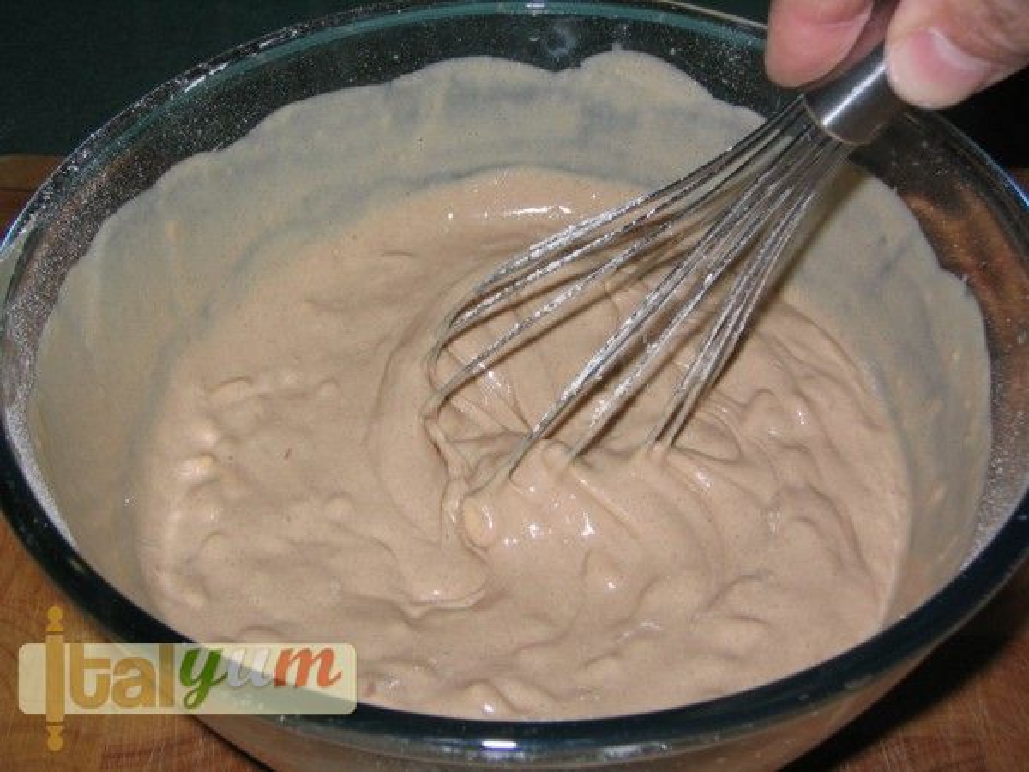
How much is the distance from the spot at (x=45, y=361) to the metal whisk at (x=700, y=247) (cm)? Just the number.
14.4
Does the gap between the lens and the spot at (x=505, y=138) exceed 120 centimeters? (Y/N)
N.
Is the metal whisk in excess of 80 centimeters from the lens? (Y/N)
N.
